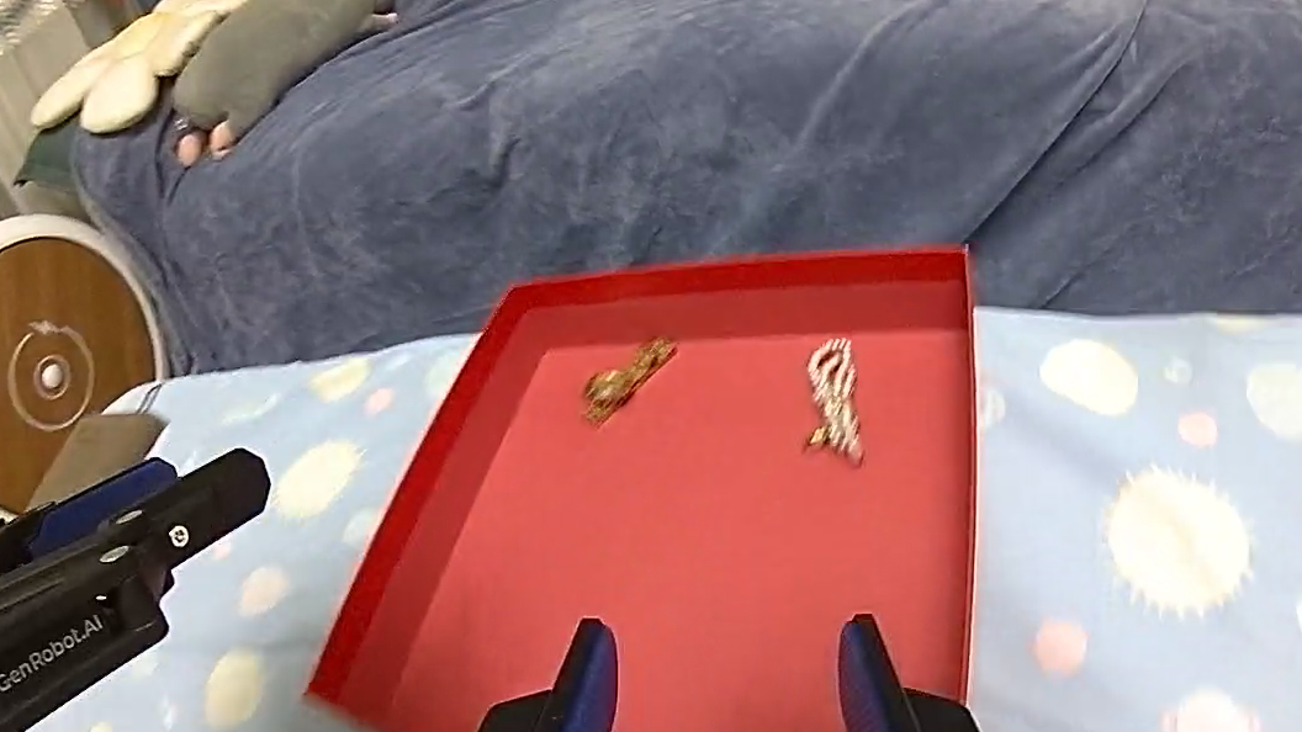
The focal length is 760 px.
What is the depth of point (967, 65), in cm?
64.0
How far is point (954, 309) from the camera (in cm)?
34.2
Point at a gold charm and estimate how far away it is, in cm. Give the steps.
Pixel: (610, 391)
Edge pixels: (584, 410), (668, 340)
Apparent size = sqrt((668 - 584)**2 + (410 - 340)**2) = 109 px
True size ~ 5.7 cm
Depth = focal length * true size / apparent size = 760 * 5.7 / 109 = 39.7 cm
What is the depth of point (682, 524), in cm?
32.5
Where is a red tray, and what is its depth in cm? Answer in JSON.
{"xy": [693, 524], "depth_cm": 32.3}
